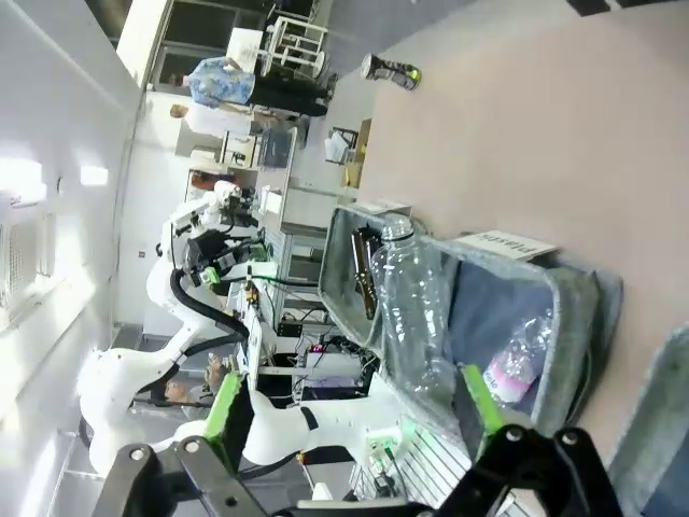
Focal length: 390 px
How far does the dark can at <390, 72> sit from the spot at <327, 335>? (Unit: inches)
82.9
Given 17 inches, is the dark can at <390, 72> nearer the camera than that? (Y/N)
N
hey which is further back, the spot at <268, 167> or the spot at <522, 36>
spot at <268, 167>
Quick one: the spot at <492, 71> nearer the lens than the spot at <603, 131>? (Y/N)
N
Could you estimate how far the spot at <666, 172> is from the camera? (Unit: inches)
10.6
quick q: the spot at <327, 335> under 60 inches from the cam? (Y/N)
N
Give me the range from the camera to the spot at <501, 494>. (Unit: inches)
3.1
